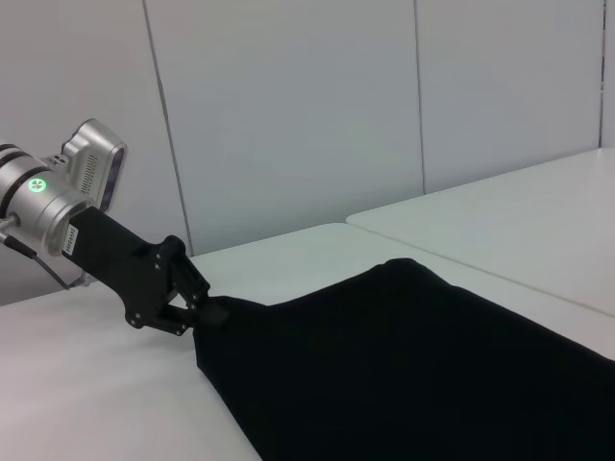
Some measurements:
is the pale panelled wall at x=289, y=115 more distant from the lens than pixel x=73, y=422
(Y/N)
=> Y
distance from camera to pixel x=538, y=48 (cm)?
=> About 99.9 centimetres.
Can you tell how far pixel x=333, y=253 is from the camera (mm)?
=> Its depth is about 714 millimetres.
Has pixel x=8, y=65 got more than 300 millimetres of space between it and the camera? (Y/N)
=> Y
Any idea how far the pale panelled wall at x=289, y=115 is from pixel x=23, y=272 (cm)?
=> About 41.0 centimetres apart.
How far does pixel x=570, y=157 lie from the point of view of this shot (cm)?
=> I'd say 108.2 centimetres.
